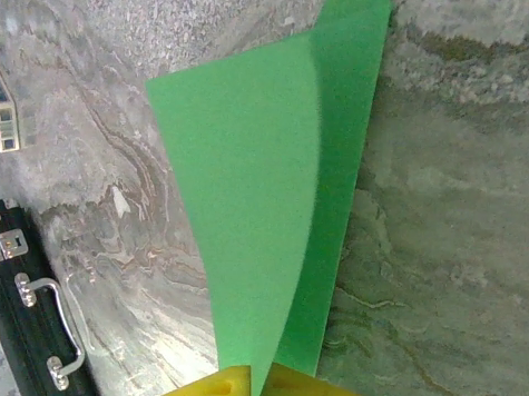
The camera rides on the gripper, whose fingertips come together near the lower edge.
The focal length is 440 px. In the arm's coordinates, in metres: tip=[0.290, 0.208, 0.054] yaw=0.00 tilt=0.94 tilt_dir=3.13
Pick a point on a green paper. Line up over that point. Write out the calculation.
Green paper: pixel (262, 125)
Spot straight below the gripper: (369, 317)
Gap right in the picture ≈ -0.040 m
Gap up in the picture ≈ 0.045 m
Picture right, in the arm's axes = (cos(yaw), sin(yaw)) = (cos(0.00), sin(0.00)) = (1.000, 0.000)
Picture up, in the arm's axes = (-sin(yaw), cos(yaw)) = (0.000, 1.000)
Move = gap right × picture right + gap up × picture up = -0.040 × (1.000, 0.000) + 0.045 × (0.000, 1.000) = (-0.040, 0.045) m
New position = tip + move = (0.290, 0.208) + (-0.040, 0.045) = (0.250, 0.253) m
Length of the move = √((-0.040)² + 0.045²) = 0.060 m
Lined up to begin with (within 0.02 m)? 0.060 ≥ 0.02, so no
